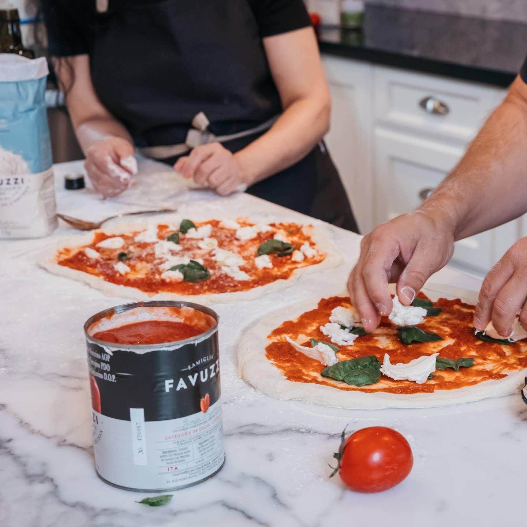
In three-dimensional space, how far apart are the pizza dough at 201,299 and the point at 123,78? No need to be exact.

0.6 m

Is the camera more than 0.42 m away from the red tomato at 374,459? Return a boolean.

true

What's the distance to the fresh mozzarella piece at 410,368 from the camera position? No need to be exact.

1.0 m

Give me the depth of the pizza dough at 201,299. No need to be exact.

1.2 m

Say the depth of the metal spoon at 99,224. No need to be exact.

1.4 m

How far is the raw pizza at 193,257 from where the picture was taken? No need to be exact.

1.3 m

